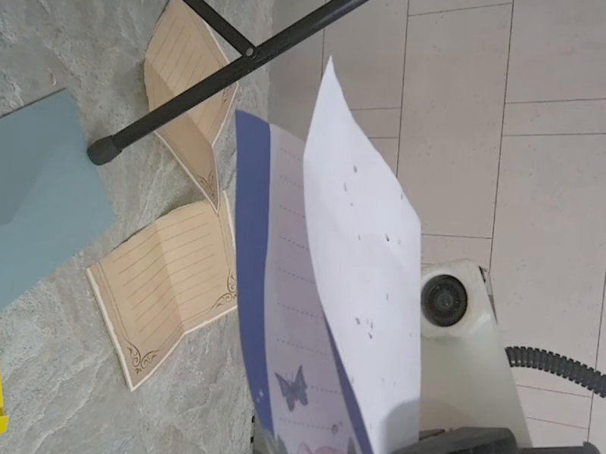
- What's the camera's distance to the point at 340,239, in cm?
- 13.8 cm from the camera.
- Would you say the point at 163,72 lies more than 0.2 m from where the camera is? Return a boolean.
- True
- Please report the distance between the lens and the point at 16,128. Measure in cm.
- Close to 37.4 cm.
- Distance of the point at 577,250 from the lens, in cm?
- Looks like 60.5 cm.
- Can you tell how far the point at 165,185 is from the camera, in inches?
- Depth: 20.4 in.
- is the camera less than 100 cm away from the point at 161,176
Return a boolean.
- True
